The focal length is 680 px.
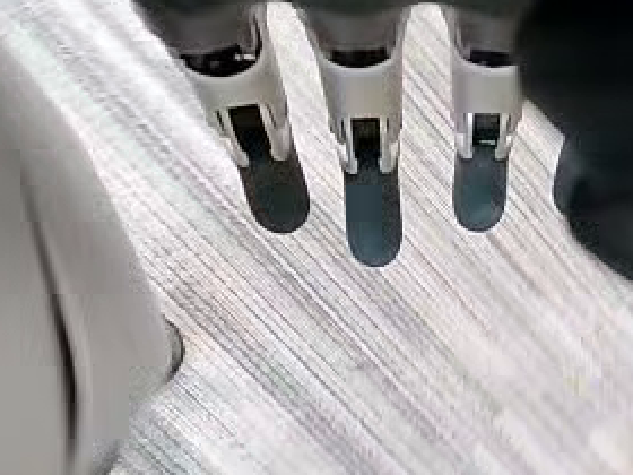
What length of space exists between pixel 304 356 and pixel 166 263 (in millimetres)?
136

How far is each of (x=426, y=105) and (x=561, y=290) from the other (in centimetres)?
23.4

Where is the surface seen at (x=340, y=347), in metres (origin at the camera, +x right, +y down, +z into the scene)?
(0.022, 0.097, 0.601)

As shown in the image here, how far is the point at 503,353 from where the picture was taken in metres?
0.649

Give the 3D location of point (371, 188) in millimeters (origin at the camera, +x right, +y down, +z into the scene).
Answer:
(14, -11, 167)

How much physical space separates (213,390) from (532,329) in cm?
32.3

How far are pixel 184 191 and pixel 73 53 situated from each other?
0.130m

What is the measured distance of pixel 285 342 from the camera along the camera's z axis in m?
0.588

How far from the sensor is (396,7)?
3.49 inches

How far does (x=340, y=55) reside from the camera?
0.414 feet

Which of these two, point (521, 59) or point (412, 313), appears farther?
point (412, 313)

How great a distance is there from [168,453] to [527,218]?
1.377ft

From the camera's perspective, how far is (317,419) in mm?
578

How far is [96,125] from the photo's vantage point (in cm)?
58.5

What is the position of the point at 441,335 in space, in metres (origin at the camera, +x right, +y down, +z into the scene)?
(0.120, 0.093, 0.634)

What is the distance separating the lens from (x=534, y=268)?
68.5 centimetres

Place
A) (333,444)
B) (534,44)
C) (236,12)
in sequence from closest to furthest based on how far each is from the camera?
(534,44) → (236,12) → (333,444)

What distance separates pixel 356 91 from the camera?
141mm

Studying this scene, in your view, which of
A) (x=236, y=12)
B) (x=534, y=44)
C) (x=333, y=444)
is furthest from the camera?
(x=333, y=444)

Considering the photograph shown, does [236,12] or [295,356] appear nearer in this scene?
[236,12]

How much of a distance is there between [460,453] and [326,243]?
0.232 m

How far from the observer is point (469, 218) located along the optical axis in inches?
7.33

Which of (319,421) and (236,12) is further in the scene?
(319,421)
